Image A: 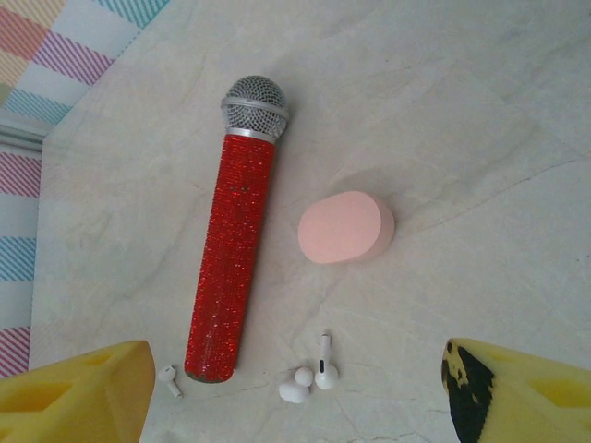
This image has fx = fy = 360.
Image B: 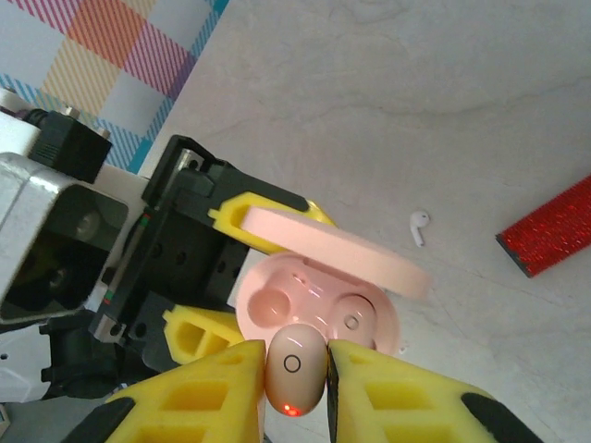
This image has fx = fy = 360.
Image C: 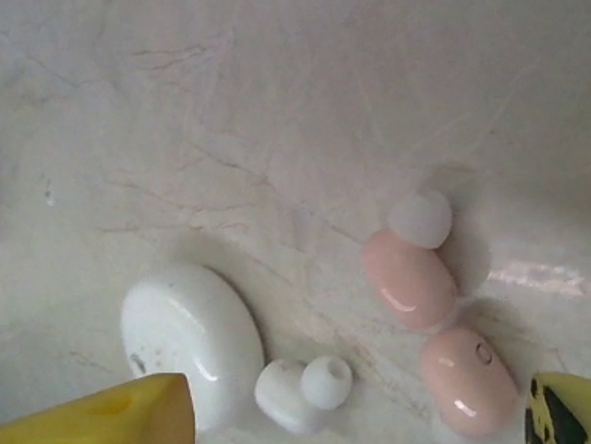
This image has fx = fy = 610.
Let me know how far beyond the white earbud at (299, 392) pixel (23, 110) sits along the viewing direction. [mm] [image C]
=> 76
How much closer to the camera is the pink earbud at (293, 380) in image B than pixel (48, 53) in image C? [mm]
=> 121
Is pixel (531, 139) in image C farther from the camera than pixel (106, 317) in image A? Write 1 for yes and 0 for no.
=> 0
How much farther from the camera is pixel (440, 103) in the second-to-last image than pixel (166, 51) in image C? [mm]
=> 190
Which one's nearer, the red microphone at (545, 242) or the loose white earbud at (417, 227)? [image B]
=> red microphone
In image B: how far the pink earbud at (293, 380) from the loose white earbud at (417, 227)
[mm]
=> 276
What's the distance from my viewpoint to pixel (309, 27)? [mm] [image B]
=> 472
